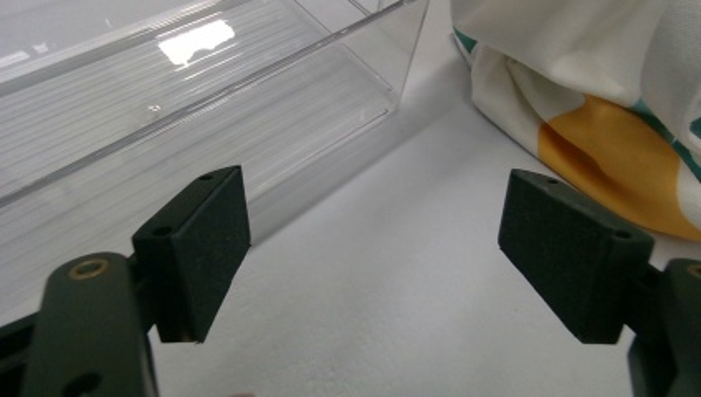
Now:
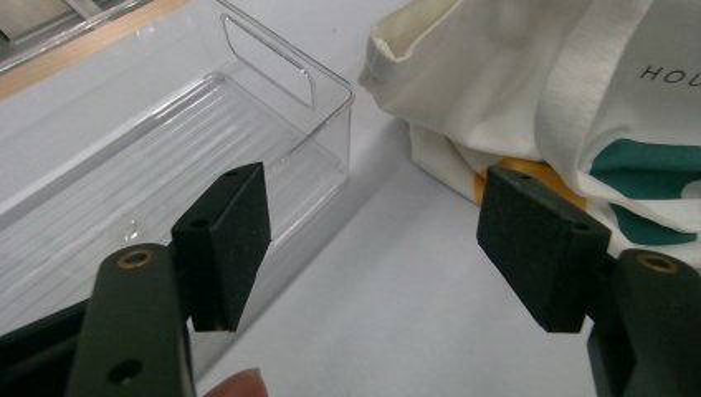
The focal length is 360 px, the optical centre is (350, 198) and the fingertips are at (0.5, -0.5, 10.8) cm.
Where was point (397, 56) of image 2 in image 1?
out of view
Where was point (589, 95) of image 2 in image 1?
out of view
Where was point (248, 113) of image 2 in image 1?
[296, 24]
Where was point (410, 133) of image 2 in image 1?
[473, 70]
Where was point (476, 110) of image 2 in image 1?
[568, 36]
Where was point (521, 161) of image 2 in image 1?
[608, 104]
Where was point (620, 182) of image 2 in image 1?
out of view
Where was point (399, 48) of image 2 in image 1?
out of view
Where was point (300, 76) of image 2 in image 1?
out of view
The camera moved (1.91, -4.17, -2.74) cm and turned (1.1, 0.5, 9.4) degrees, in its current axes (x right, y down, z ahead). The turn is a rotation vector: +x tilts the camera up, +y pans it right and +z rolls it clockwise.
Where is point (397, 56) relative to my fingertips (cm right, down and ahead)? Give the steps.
In image 1: out of view, so can't triangulate
Estimated depth ~ 16.6 cm
Right of the camera = (x - centre x) * depth / focal length = (397 - 350) * 16.6 / 360 = 2.2 cm
Down from the camera = (y - centre y) * depth / focal length = (56 - 198) * 16.6 / 360 = -6.5 cm
From the fingertips = (right, down, depth) - fingertips = (2.2, -6.5, 16.6) - (0.5, -0.5, 10.8) = (1.7, -6.0, 5.8) cm
Between the fingers? no
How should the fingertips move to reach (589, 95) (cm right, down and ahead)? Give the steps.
In image 1: out of view, so can't triangulate
Estimated depth ~ 15.3 cm
Right of the camera ~ 10.3 cm
Down from the camera ~ -4.5 cm
From the fingertips = (right, down, depth) - fingertips = (10.3, -4.5, 15.3) - (0.5, -0.5, 10.8) = (9.8, -4.0, 4.5) cm
Between the fingers? no
